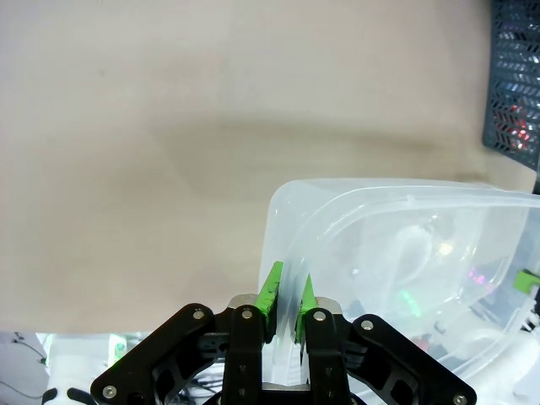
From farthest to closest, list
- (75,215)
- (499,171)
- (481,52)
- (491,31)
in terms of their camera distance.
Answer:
1. (499,171)
2. (481,52)
3. (491,31)
4. (75,215)

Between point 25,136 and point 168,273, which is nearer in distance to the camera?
point 25,136

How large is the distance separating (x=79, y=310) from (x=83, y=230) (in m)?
0.124

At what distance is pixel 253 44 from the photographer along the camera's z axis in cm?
28.7

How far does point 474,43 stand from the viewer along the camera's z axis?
1.210 feet

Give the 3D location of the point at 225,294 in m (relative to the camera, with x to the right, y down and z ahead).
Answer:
(-0.060, 0.119, 0.400)

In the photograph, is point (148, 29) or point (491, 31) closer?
point (148, 29)

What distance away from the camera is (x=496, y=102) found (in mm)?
373

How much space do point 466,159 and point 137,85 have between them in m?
0.512

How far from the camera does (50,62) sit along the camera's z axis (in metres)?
0.226

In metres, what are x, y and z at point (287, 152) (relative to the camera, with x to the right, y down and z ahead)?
(0.020, -0.062, 0.347)

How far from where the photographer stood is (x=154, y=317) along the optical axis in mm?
381

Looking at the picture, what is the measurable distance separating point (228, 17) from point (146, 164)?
175mm

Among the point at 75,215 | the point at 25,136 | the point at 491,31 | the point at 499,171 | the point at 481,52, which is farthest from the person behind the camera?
the point at 499,171

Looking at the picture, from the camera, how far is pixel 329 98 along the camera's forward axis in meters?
0.336

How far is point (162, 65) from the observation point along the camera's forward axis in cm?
26.8

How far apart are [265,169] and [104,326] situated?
310 millimetres

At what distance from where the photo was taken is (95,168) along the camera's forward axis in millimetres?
286

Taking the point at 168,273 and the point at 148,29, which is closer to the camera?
the point at 148,29

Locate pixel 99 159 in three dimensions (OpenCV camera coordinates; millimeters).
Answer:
(-178, -49, 284)

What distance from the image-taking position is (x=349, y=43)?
0.315m

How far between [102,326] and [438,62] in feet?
1.996

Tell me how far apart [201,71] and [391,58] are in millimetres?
238
